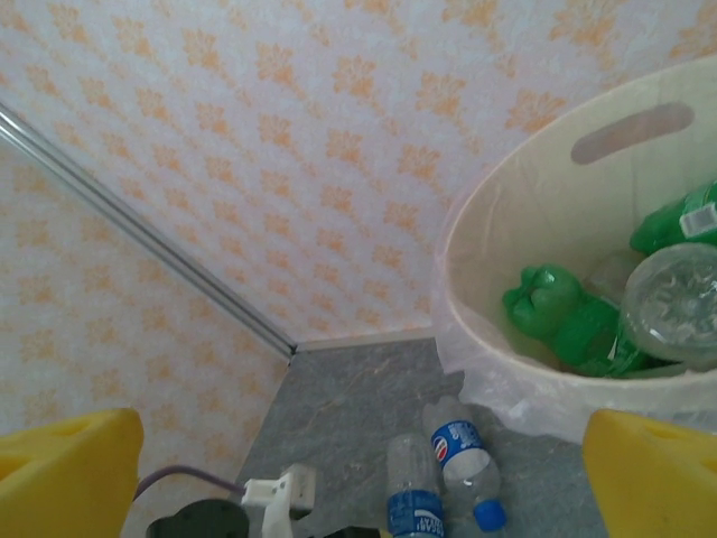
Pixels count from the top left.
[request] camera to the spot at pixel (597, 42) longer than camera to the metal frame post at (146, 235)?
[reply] Nope.
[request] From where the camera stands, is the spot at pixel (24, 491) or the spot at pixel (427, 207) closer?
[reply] The spot at pixel (24, 491).
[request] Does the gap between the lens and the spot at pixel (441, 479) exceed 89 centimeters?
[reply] Nope.
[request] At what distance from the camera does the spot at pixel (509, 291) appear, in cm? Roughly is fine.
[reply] 38 centimeters.
